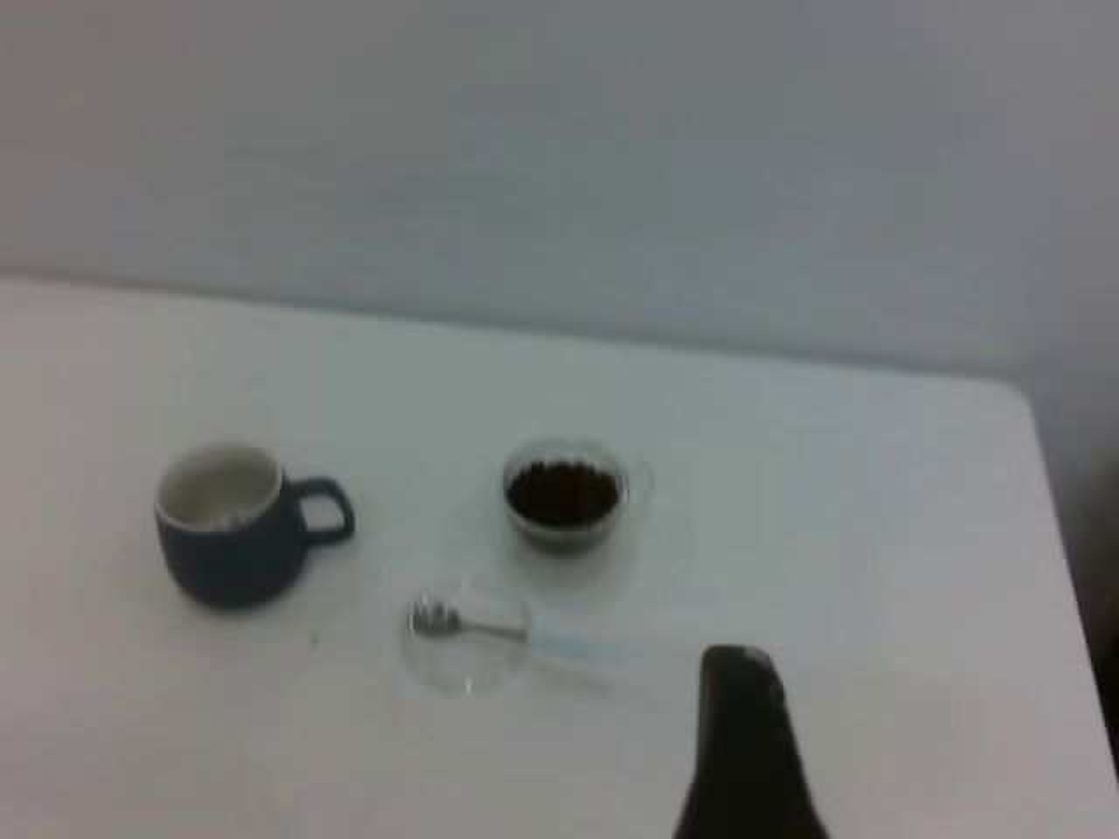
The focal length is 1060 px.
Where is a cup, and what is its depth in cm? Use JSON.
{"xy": [235, 533], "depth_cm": 65.6}
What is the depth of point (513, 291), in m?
0.899
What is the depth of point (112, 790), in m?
0.625
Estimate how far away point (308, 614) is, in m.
0.710
